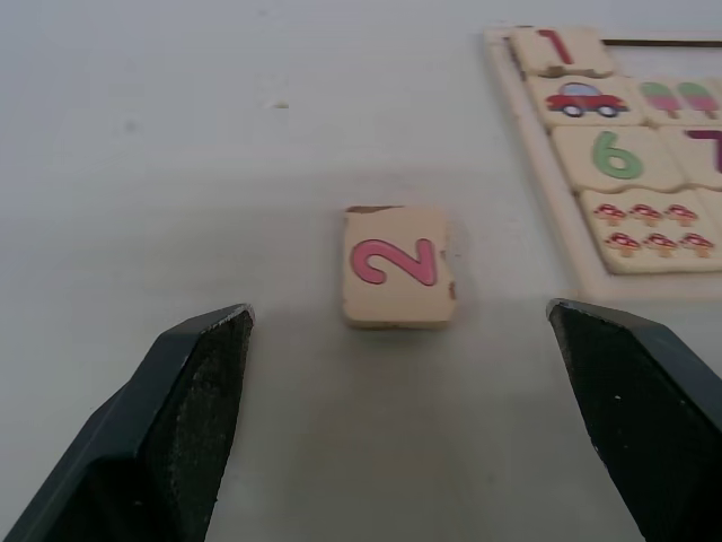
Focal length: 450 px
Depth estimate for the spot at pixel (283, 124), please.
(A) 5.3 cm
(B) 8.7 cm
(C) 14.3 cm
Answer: (C) 14.3 cm
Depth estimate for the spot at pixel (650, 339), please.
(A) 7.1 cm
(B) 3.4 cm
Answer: (A) 7.1 cm
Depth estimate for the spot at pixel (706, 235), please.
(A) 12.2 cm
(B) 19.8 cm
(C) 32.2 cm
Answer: (A) 12.2 cm
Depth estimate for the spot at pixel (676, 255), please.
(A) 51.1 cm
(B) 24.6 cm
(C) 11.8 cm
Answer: (C) 11.8 cm
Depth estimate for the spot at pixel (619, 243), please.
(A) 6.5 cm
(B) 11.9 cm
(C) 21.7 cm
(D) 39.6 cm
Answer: (B) 11.9 cm
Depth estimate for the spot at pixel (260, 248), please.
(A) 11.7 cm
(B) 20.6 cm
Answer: (A) 11.7 cm
